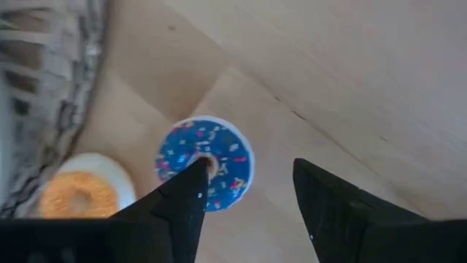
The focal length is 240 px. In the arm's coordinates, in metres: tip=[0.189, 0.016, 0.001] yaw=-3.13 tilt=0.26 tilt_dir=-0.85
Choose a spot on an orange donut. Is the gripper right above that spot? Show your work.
Orange donut: pixel (79, 193)
Going straight down, the gripper lands at: (260, 157)
Error right in the picture ≈ -0.095 m
Error up in the picture ≈ -0.017 m
Picture right, in the arm's axes = (cos(yaw), sin(yaw)) = (cos(-3.13), sin(-3.13)) = (-1.000, -0.012)
Picture up, in the arm's axes = (-sin(yaw), cos(yaw)) = (0.012, -1.000)
Move = error right * picture right + error up * picture up = -0.095 * (-1.000, -0.012) + (-0.017) * (0.012, -1.000) = (0.095, 0.018) m
Target = tip + move = (0.189, 0.016) + (0.095, 0.018) = (0.284, 0.034) m
Length of the move = sqrt(0.095^2 + 0.018^2) = 0.097 m
Lined up (within 0.02 m)? 0.097 >= 0.02, so no
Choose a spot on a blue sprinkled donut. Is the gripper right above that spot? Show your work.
Blue sprinkled donut: pixel (220, 161)
Going straight down, the gripper lands at: (260, 157)
Error right in the picture ≈ -0.018 m
Error up in the picture ≈ 0.004 m
Picture right, in the arm's axes = (cos(yaw), sin(yaw)) = (cos(-3.13), sin(-3.13)) = (-1.000, -0.012)
Picture up, in the arm's axes = (-sin(yaw), cos(yaw)) = (0.012, -1.000)
Move = error right * picture right + error up * picture up = -0.018 * (-1.000, -0.012) + 0.004 * (0.012, -1.000) = (0.018, -0.004) m
Target = tip + move = (0.189, 0.016) + (0.018, -0.004) = (0.207, 0.012) m
Length of the move = sqrt(0.018^2 + (-0.004)^2) = 0.018 m
Lined up (within 0.02 m)? 0.018 < 0.02, so yes
